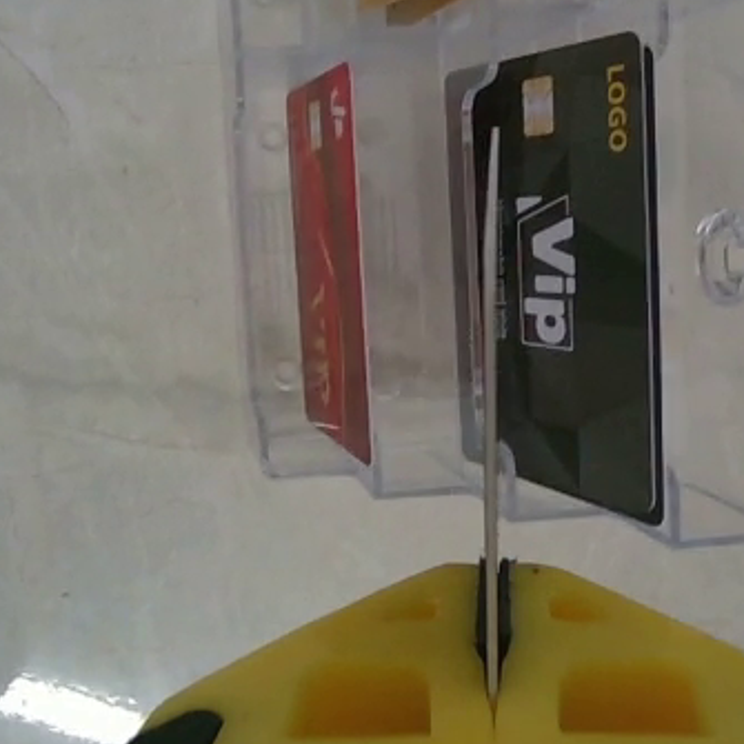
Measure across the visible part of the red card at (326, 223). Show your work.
Real size ≈ 8.5 cm
Edges: (318, 75), (338, 443)
Apparent size = sqrt((338 - 318)^2 + (443 - 75)^2) = 369 px
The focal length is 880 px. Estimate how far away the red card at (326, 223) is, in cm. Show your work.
Depth = focal length * real size / apparent size = 880 * 8.5 / 369 = 20.3 cm
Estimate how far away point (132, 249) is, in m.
0.22
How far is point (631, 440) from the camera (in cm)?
15.8
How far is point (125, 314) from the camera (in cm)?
22.5
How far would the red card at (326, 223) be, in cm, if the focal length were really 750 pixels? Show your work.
Depth = focal length * real size / apparent size = 750 * 8.5 / 369 = 17.3 cm
